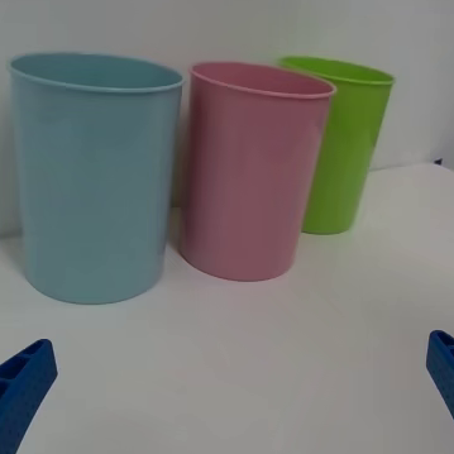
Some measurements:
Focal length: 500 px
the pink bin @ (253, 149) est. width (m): 0.137
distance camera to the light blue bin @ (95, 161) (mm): 434
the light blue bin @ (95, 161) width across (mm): 142
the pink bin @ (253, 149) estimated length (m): 0.269
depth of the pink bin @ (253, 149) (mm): 509
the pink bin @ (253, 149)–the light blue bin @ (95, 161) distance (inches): 6.3
